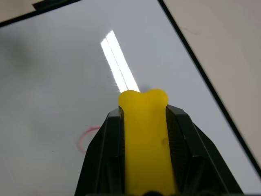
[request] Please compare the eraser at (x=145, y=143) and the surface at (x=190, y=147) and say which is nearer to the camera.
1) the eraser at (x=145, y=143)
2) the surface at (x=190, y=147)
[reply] 2)
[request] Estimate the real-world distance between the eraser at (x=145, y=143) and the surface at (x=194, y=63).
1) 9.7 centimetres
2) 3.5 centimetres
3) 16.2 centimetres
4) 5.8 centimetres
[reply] 1)
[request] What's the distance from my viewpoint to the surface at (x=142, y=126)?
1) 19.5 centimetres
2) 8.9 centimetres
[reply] 2)
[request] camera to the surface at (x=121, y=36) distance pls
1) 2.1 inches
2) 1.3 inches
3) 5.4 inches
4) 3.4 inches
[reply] 3)
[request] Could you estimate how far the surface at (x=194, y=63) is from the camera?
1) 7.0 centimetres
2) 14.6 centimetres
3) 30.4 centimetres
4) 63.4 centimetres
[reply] 2)
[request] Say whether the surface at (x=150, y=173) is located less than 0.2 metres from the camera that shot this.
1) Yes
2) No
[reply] 1)
